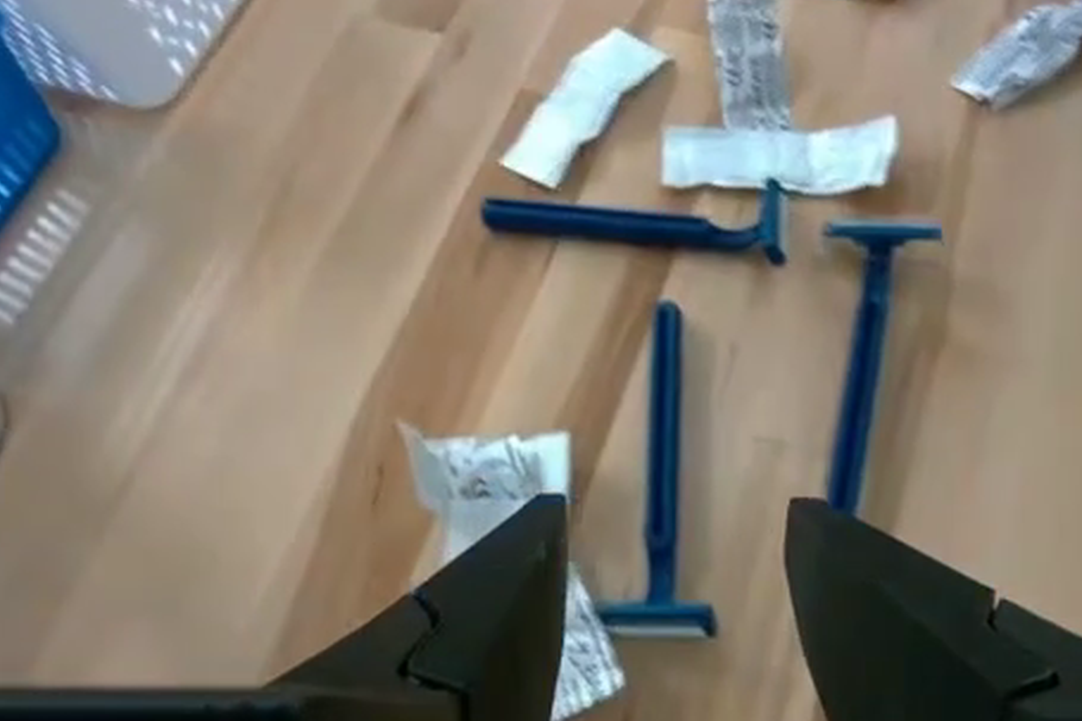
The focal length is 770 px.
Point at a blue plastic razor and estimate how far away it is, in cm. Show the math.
Pixel: (512, 217)
Endpoints: (486, 223), (781, 223)
Size in the image = 781 - 486 = 295 px
Actual size ≈ 10.9 cm
Depth = focal length × actual size / size in the image = 770 × 10.9 / 295 = 28.5 cm
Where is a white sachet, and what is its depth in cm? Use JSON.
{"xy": [617, 63], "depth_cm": 31.8}
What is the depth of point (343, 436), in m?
0.27
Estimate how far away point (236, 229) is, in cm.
30.5
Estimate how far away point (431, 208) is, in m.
0.30
